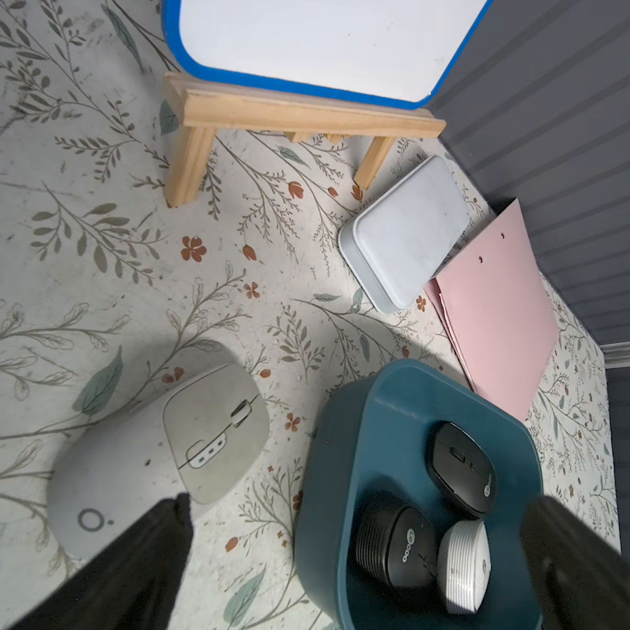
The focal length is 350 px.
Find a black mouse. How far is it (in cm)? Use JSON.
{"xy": [459, 464], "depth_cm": 33.0}
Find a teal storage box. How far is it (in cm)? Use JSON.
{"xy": [427, 397], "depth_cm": 30.3}
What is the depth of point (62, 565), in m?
0.161
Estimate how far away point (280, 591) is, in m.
0.222
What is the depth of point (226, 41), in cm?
16.0
